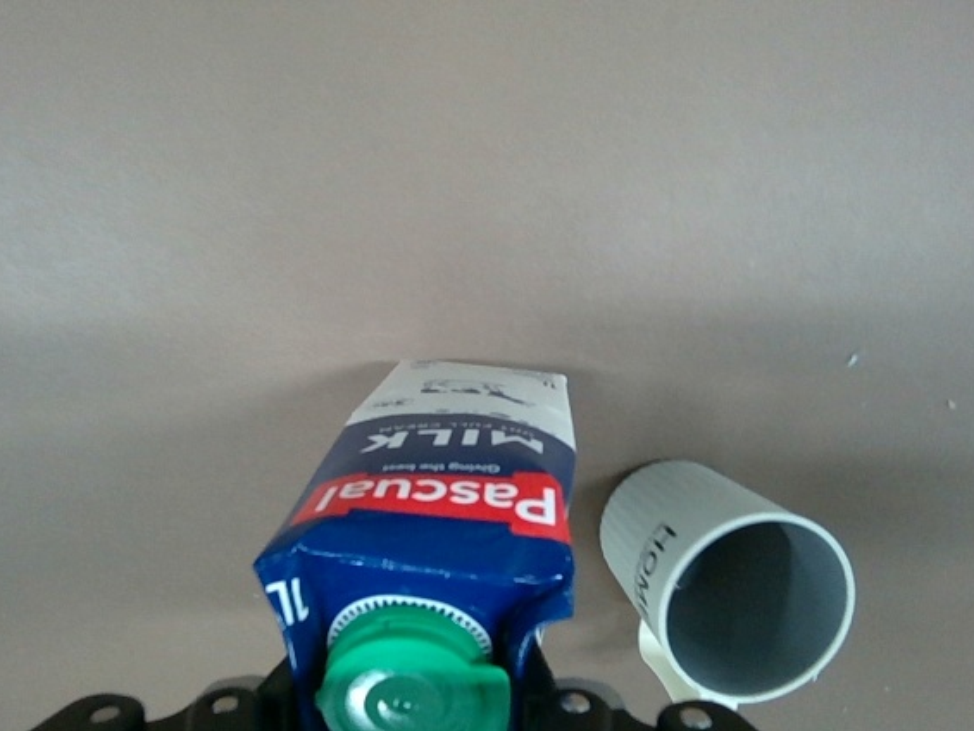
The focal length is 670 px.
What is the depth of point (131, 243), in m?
0.310
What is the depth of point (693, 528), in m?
0.268
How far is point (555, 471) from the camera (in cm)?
17.0
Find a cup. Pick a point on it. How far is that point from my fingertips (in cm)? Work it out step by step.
Where the fingertips would meet: pixel (422, 673), depth ≈ 16.4 cm
Cup: pixel (778, 611), depth ≈ 30.2 cm
Ahead = object depth - fingertip depth = 30.2 - 16.4 = 13.8 cm
Right of the fingertips ≈ 15.3 cm
Down from the fingertips ≈ 2.4 cm
Total distance = √(ahead² + right² + down²) = √(13.8² + 15.3² + 2.4²) = 20.7 cm
